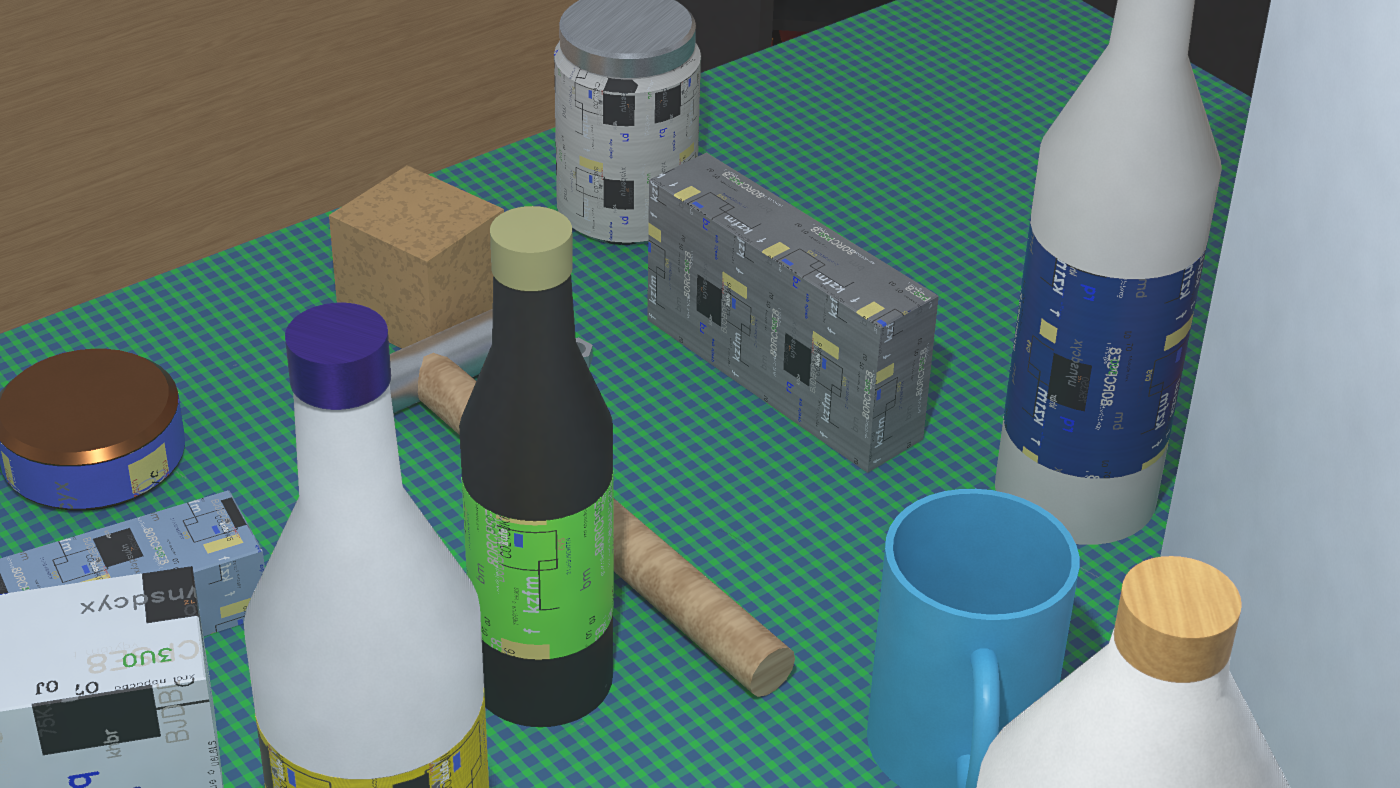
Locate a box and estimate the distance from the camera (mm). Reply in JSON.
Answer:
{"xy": [790, 310], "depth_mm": 1095}

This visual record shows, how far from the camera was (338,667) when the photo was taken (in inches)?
28.43

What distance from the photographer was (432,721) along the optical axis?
0.744m

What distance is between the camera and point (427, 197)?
1162 mm

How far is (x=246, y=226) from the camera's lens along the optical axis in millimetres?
2864

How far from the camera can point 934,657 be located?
2.940ft

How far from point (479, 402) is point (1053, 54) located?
0.641 metres

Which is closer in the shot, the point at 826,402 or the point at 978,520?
the point at 978,520

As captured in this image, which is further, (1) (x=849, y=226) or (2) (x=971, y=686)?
(1) (x=849, y=226)

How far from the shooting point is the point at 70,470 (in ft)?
3.440

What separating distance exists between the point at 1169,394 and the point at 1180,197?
11.1cm

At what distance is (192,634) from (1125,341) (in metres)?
0.407

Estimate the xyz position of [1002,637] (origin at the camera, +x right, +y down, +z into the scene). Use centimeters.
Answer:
(11.5, 9.2, 88.3)

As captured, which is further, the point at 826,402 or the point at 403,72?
the point at 403,72

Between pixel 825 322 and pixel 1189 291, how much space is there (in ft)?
0.568

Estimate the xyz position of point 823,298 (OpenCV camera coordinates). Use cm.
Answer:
(5.7, -4.4, 107.2)

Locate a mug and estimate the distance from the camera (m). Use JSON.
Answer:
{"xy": [959, 653], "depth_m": 0.890}

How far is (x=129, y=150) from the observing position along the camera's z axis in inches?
117.79

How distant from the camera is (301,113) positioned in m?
3.071
